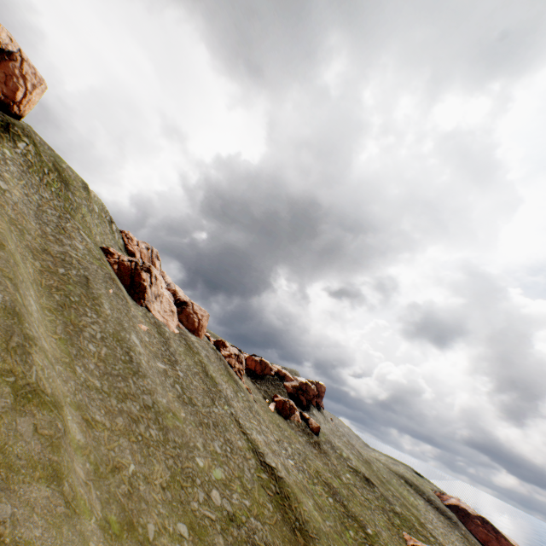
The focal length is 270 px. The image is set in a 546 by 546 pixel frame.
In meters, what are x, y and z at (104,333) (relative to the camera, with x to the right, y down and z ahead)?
(-16.94, 6.13, 27.45)

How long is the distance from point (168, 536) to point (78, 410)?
33.2 feet

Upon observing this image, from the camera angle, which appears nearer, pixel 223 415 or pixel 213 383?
pixel 223 415

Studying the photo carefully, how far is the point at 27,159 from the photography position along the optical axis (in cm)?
3838

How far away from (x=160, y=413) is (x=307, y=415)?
160 ft

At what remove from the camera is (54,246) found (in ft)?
104

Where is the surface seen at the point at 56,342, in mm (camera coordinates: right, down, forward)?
(-16475, 5297, 20797)

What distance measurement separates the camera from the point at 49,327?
21328mm

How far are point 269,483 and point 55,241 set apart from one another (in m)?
38.7

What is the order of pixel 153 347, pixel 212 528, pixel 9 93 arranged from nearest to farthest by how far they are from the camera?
pixel 212 528, pixel 153 347, pixel 9 93

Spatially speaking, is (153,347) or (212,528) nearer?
(212,528)

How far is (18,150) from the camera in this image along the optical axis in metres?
37.4

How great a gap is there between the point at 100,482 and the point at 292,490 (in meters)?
26.3

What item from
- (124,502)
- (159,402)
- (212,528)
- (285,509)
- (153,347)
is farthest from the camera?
(153,347)

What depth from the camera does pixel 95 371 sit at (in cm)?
2288

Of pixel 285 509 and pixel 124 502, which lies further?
pixel 285 509

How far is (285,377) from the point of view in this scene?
7612 centimetres

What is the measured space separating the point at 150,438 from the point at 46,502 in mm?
12928

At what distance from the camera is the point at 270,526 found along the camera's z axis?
27.1 m

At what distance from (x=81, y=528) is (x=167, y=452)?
12.0 m

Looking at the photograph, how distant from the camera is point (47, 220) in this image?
3478cm

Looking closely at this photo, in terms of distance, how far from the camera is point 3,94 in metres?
40.5

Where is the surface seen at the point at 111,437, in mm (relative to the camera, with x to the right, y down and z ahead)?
(-11557, 11740, 19516)
